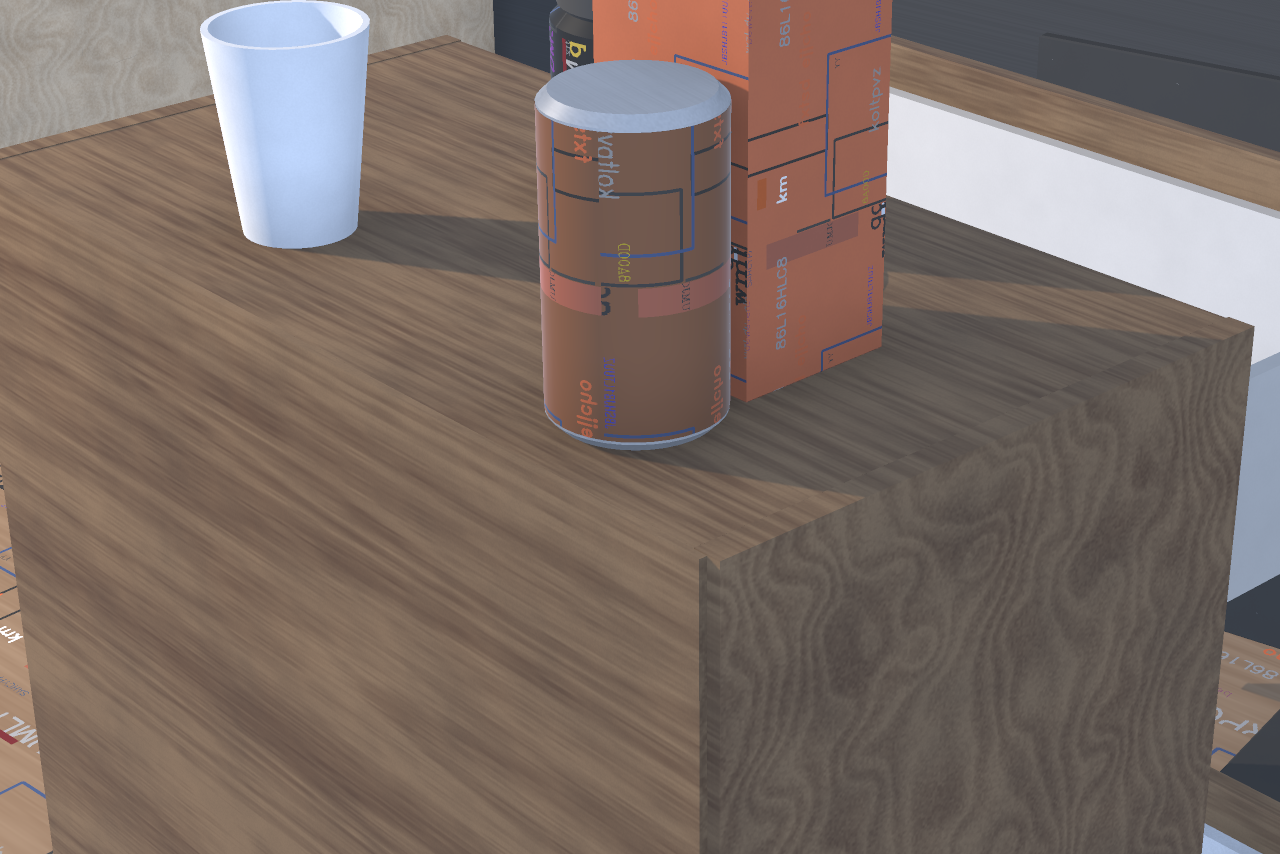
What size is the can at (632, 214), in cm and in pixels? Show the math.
Physical size ~ 13.3 cm
Edge pixels: (632, 60), (632, 449)
Apparent size = 449 - 60 = 389 px
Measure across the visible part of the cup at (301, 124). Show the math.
Physical size ~ 5.8 cm
Edge pixels: (220, 124), (363, 124)
Apparent size = 363 - 220 = 143 px
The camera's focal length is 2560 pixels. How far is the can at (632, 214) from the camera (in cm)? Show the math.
Distance = focal length * physical size / apparent size = 2560 * 13.3 / 389 = 87.5 cm
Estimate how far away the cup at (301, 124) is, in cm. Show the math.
Distance = focal length * physical size / apparent size = 2560 * 5.8 / 143 = 103.8 cm
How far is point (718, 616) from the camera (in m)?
0.822
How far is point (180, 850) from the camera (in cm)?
119.4
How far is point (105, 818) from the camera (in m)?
1.252
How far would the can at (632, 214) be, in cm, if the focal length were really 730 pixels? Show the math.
Distance = focal length * physical size / apparent size = 730 * 13.3 / 389 = 25.0 cm
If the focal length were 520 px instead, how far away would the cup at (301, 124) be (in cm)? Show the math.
Distance = focal length * physical size / apparent size = 520 * 5.8 / 143 = 21.1 cm
